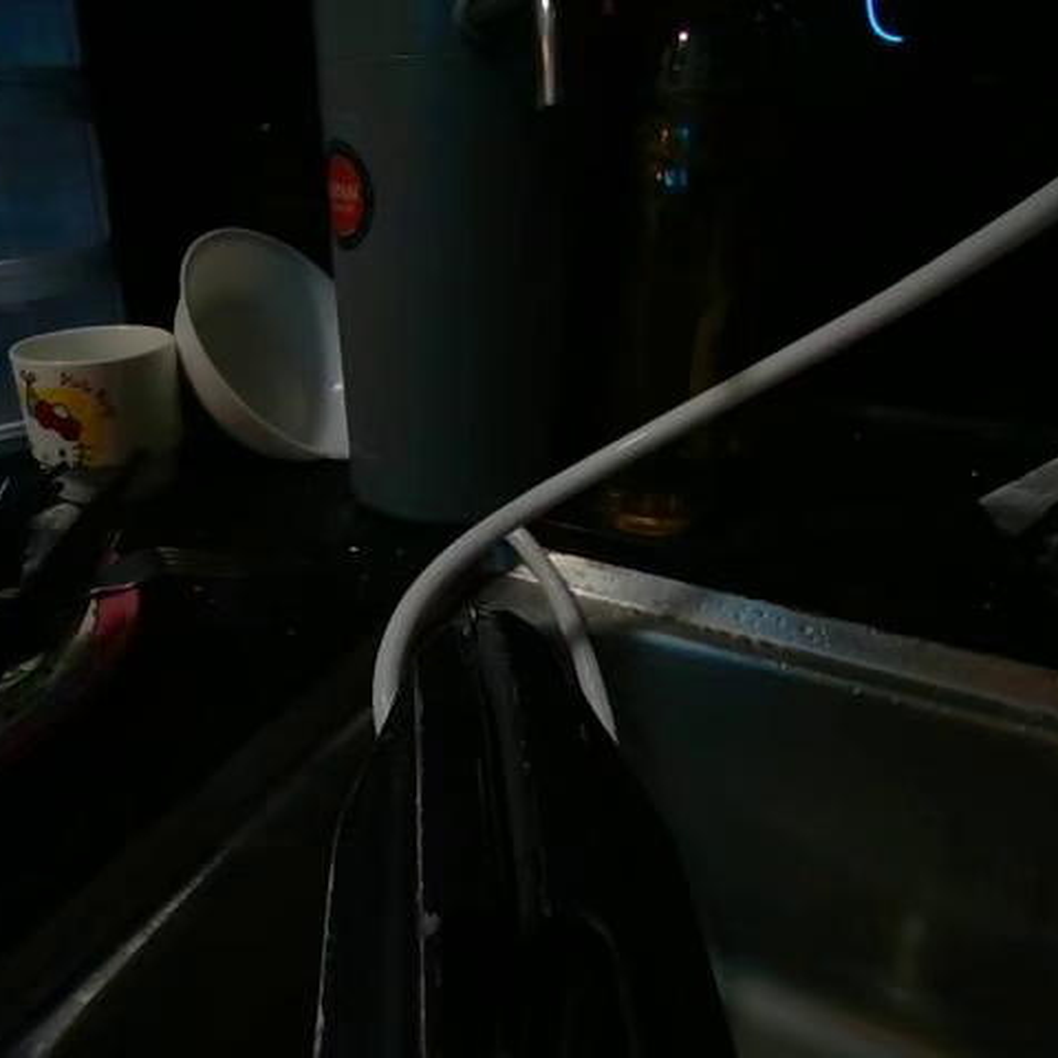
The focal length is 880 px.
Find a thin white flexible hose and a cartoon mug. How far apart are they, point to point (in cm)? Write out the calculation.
Thin white flexible hose: at (563, 600), depth ≈ 41.2 cm
Cartoon mug: at (95, 386), depth ≈ 43.4 cm
Difference across the image ≈ 24.8 cm
Depth difference = 43.4 - 41.2 = 2.2 cm
Straight-line distance = √(difference across the image² + depth difference²) = √(24.8² + 2.2²) = 24.9 cm
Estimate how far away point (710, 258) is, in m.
0.37
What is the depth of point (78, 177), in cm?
54.8
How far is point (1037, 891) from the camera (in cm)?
35.3
